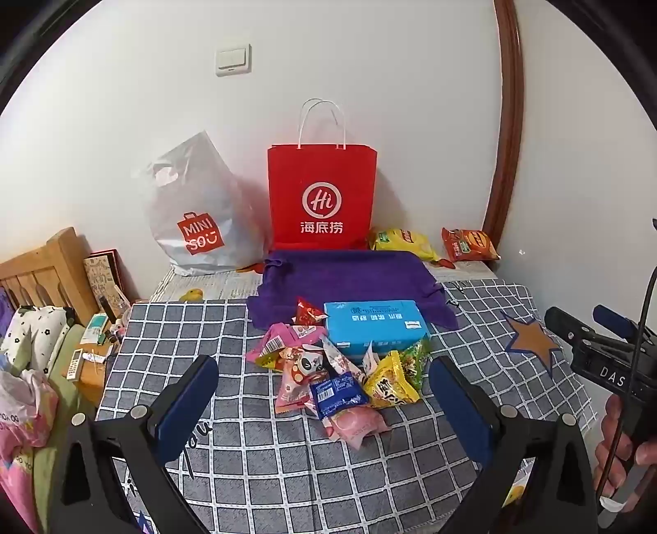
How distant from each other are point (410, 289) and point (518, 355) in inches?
10.65

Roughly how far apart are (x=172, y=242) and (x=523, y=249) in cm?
95.4

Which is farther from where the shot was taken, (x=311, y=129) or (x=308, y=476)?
(x=311, y=129)

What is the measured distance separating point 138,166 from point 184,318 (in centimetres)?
46.3

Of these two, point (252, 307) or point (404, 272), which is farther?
point (404, 272)

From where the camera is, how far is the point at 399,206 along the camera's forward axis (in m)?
0.666

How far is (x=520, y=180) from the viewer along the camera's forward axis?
1.798ft

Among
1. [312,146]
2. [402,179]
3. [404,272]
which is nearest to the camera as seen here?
[312,146]

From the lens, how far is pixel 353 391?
27.5cm

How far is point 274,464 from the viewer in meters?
0.239

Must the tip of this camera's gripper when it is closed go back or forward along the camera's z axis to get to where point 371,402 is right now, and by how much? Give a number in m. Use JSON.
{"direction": "forward", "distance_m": 0.144}

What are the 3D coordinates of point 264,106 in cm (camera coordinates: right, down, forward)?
(-14.0, -42.3, 47.8)

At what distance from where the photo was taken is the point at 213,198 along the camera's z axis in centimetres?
44.2

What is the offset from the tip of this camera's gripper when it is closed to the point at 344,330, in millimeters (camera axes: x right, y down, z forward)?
(29, 30, 222)

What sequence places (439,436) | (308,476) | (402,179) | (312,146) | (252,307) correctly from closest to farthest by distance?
(308,476), (439,436), (252,307), (312,146), (402,179)

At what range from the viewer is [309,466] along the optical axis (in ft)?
0.784

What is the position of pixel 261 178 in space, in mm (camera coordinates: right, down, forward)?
(-155, -268, 580)

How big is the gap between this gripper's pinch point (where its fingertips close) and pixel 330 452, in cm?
20.6

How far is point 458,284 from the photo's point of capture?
53.5 cm

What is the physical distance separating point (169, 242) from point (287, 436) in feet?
1.552

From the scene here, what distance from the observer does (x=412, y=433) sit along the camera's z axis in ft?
0.884

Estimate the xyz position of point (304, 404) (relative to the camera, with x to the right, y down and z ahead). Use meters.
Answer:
(-0.023, 0.149, 0.292)

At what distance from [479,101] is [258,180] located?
0.687 metres

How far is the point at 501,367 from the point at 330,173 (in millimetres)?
499

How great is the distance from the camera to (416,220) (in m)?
0.693

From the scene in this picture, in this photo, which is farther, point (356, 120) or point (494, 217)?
point (494, 217)

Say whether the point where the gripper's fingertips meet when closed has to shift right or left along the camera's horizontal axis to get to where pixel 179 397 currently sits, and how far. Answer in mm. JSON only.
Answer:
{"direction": "left", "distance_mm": 50}
